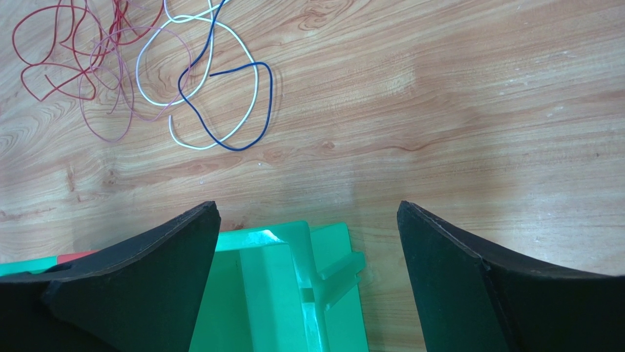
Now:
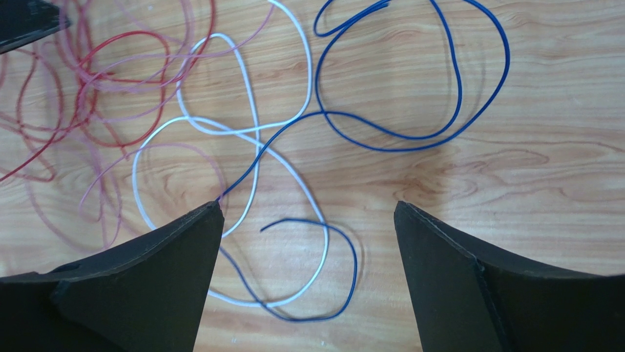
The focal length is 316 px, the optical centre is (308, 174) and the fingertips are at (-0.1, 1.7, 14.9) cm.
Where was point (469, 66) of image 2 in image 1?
out of view
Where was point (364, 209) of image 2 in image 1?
[280, 45]
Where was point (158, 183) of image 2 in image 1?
[155, 75]
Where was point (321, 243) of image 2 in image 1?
[253, 81]
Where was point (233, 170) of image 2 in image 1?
[198, 48]
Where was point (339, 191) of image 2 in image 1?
[263, 38]
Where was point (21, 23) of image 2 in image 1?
out of view
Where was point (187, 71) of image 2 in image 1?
out of view
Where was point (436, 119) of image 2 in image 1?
out of view
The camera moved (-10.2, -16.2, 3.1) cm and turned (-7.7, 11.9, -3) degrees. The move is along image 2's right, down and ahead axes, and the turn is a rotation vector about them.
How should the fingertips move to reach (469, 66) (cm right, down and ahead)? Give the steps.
Match in image 1: out of view, so can't triangulate
Depth ≈ 17.4 cm
Right of the camera = (x - centre x) · depth / focal length = (469 - 308) · 17.4 / 316 = 8.9 cm
Down from the camera = (y - centre y) · depth / focal length = (66 - 174) · 17.4 / 316 = -5.9 cm
From the fingertips = (right, down, depth) - fingertips = (8.9, -5.9, 17.4) - (-0.1, 1.7, 14.9) = (9.0, -7.6, 2.5) cm
Between the fingers? no
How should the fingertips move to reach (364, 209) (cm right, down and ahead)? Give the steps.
Match in image 1: (280, 45)
Lens distortion: small
Without the rotation = (280, 45) rotated by (7.7, -11.9, 3) degrees = (216, -18)
Parallax in y = -18 - 209 = -227 px
Pixels from centre = -18 - 174 = -192 px
Depth = (focal length · move down - pixels from centre · move ahead) / parallax = (316 · (-16.2) - (-192) · 3.1) / (-227) = (-5119.2 - (-595.2)) / (-227) = -4524 / (-227) = 19.9 cm
Right of the camera = (x - centre x) · depth / focal length = (364 - 308) · 19.9 / 316 = 3.5 cm
Down from the camera = (y - centre y) · depth / focal length = (209 - 174) · 19.9 / 316 = 2.2 cm
From the fingertips = (right, down, depth) - fingertips = (3.5, 2.2, 19.9) - (-0.1, 1.7, 14.9) = (3.6, 0.5, 5.0) cm
Between the fingers? no
